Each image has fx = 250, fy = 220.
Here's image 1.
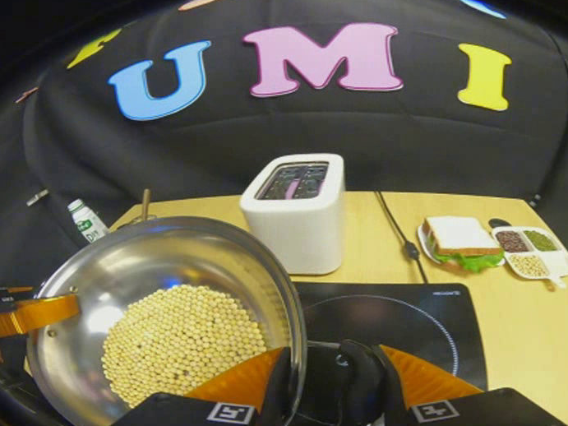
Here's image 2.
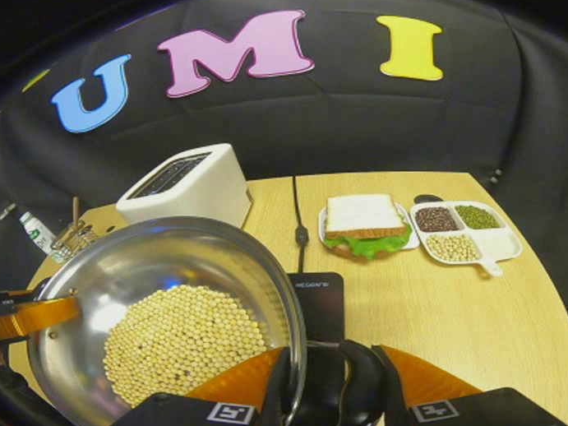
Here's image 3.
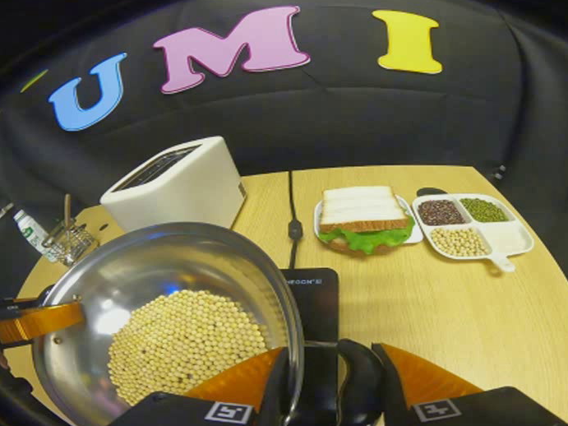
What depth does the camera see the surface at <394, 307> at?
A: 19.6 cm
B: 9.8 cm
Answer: A
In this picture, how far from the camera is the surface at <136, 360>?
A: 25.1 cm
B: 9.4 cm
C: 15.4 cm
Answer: C
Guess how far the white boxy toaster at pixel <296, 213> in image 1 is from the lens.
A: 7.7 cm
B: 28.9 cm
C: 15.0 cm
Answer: B
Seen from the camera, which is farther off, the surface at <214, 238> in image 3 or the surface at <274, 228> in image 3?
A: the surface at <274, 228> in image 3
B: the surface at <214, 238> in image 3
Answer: A
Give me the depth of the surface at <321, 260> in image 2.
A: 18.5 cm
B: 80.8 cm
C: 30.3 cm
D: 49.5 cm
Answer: C
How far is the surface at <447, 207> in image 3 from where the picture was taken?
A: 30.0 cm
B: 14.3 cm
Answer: A
